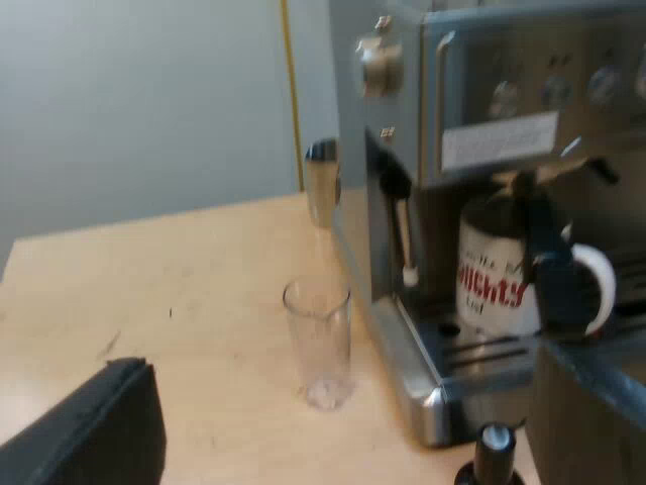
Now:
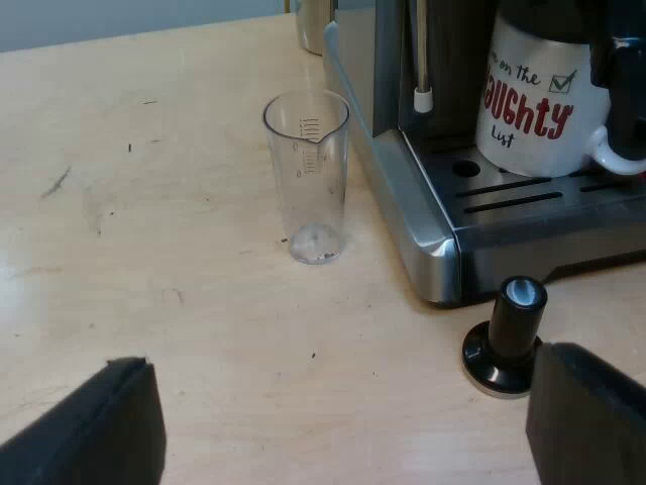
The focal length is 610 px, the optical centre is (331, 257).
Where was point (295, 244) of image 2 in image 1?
[310, 393]
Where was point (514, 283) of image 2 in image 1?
[491, 428]
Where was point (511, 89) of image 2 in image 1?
[476, 271]
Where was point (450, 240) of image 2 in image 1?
[438, 391]
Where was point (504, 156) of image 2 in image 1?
[478, 319]
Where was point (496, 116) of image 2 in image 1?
[468, 290]
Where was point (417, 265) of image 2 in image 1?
[411, 412]
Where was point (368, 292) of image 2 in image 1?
[373, 436]
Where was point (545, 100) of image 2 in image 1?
[503, 280]
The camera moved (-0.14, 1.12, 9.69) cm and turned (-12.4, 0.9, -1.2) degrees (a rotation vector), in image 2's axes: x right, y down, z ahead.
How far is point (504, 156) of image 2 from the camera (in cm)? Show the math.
In image 1: (478, 319)
Lens distortion: small
With the camera's turn undone = (478, 319) rotated by (12.4, -0.9, 1.2) degrees = (468, 189)
Shift in x = 468 - 504 = -36 px
Pixels from centre = 468 - 331 = 137 px
Depth = (focal length * move right - pixels from centre * move ahead) / shift = (610 * (-0.14) - 137 * 9.69) / (-36) = (-85.4 - 1327.53) / (-36) = -1412.93 / (-36) = 39.2 cm
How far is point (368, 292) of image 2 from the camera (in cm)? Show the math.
In image 1: (373, 436)
Lens distortion: small
With the camera's turn undone = (373, 436) rotated by (12.4, -0.9, 1.2) degrees = (360, 300)
Shift in x = 360 - 368 = -8 px, too small to triangulate
Depth by eye: about 41.4 cm
